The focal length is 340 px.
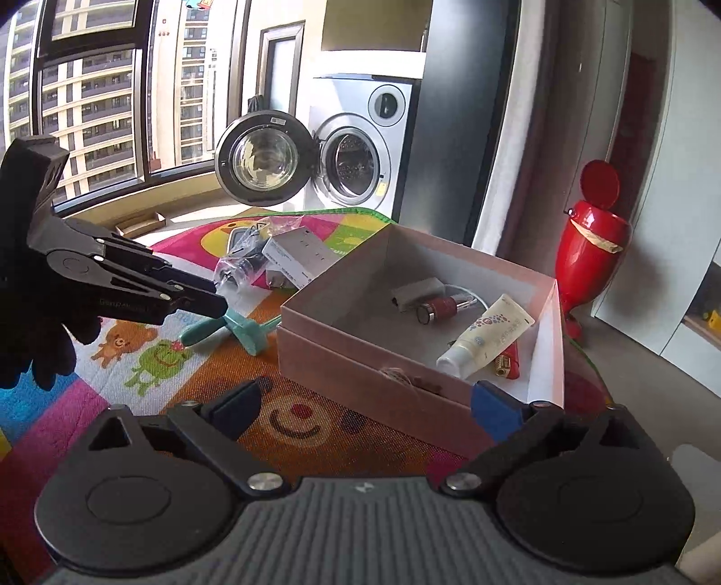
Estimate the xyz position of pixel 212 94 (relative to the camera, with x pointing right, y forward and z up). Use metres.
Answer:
(-1.070, 1.808, 1.443)

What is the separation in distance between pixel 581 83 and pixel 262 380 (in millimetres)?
1433

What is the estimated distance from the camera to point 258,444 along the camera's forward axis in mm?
209

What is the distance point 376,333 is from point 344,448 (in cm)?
12.5

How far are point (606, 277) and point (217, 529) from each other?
1316mm

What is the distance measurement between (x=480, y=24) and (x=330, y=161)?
3.263 feet

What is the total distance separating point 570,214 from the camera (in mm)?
1020

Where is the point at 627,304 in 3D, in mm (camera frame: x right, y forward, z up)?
(1255, 1256, -9)

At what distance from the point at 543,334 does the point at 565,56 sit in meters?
1.285

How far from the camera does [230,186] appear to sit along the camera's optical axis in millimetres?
1496

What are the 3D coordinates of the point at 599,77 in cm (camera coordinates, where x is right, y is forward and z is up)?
(88.8, 82.2, 86.3)

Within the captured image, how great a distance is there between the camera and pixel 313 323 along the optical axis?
216 millimetres

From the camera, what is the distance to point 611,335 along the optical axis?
129.5 cm

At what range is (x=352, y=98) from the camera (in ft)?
4.269

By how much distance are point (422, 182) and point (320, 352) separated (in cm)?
121.9

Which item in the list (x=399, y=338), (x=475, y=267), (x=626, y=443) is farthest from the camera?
(x=475, y=267)

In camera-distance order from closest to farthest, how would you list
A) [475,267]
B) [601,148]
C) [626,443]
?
[626,443]
[475,267]
[601,148]

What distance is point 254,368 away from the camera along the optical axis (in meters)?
0.265

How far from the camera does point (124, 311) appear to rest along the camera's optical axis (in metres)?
0.162

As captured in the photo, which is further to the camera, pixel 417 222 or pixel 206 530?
pixel 417 222

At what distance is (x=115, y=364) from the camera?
0.235 meters

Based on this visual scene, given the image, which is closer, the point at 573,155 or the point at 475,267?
the point at 475,267

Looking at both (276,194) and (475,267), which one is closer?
(475,267)
